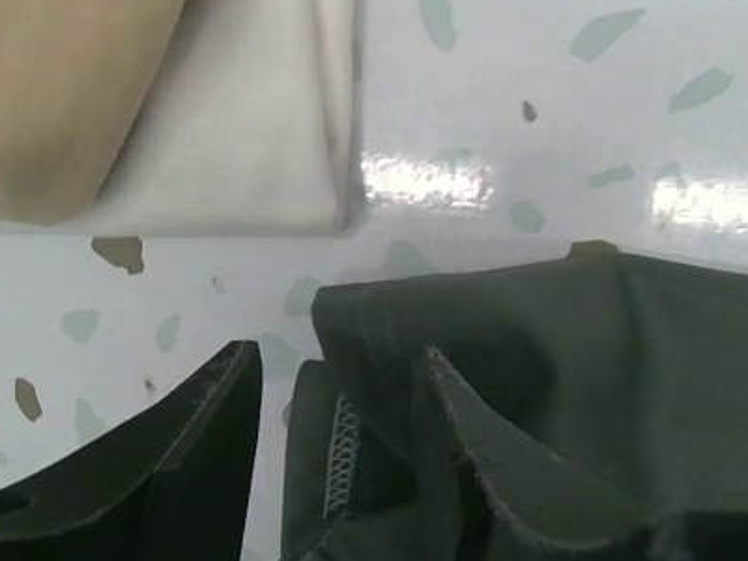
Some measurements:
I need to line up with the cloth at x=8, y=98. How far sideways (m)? 0.069 to the left
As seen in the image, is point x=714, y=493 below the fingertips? yes
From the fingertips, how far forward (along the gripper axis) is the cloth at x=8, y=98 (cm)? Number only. 4.4
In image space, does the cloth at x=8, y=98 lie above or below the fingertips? above
